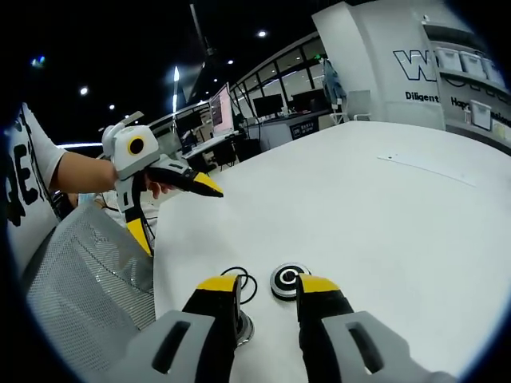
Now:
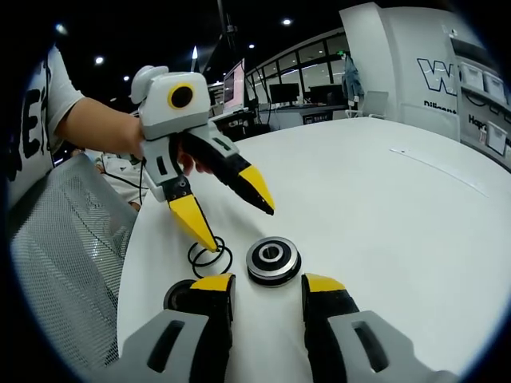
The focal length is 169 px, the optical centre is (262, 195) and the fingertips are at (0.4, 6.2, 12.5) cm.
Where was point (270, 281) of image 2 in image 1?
[290, 297]
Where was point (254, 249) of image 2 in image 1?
[275, 274]
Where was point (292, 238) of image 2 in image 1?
[302, 259]
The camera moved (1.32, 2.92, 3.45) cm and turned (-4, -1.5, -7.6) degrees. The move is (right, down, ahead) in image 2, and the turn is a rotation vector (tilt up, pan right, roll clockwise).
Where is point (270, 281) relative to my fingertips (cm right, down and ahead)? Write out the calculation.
Match in image 1: (290, 297)
Lens distortion: too large to triangulate
Depth by eye ≈ 11.6 cm
Right of the camera ≈ 0.6 cm
Down from the camera ≈ 6.5 cm
From the fingertips = (right, down, depth) - fingertips = (0.6, 6.5, 11.6) - (0.4, 6.2, 12.5) = (0.2, 0.3, -0.9) cm
Between the fingers? yes
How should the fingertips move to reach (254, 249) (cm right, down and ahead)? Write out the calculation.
Match in image 1: (275, 274)
Lens distortion: small
With the camera's turn undone = (275, 274) rotated by (4, 1.5, 7.6) degrees = (269, 261)
Disparity in x = 269 - 254 = 15 px
Pixels from centre = 269 - 262 = 7 px
Depth = (focal length * move right - pixels from centre * move ahead) / disparity = (169 * 1.32 - 7 * 3.45) / 15 = (223.08 - 24.15) / 15 = 198.93 / 15 = 13.3 cm
Right of the camera ≈ -0.7 cm
Down from the camera ≈ 4.4 cm
From the fingertips = (right, down, depth) - fingertips = (-0.7, 4.4, 13.3) - (0.4, 6.2, 12.5) = (-1.1, -1.8, 0.8) cm
Between the fingers? maybe
